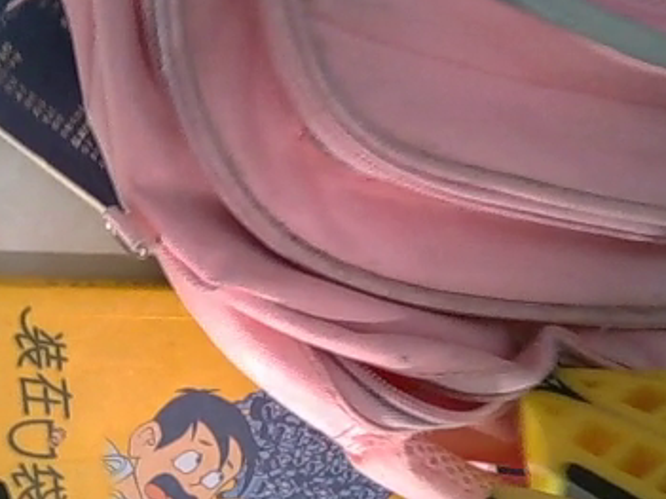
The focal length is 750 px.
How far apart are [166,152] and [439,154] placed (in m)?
0.062

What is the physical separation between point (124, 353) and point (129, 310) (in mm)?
14

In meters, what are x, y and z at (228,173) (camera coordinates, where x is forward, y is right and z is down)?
(0.162, -0.023, -0.017)

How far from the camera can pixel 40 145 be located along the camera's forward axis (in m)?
0.199

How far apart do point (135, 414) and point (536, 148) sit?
0.466ft

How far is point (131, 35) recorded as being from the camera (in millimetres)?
155

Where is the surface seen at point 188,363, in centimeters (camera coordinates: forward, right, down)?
(23.7, -4.7, 3.7)

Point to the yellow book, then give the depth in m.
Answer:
(82, 469), 0.226 m

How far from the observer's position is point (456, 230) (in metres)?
0.187

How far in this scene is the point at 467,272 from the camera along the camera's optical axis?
18.8 cm

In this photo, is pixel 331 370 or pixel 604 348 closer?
pixel 331 370

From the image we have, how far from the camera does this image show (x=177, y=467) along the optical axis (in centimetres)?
24.2

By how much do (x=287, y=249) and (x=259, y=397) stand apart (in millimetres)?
96

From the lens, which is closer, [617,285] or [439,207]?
[439,207]

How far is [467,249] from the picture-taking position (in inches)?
7.43

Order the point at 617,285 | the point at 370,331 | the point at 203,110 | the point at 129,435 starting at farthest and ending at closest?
the point at 129,435
the point at 617,285
the point at 370,331
the point at 203,110

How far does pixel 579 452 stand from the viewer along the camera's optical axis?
18.5 centimetres

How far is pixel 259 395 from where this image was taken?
0.826ft
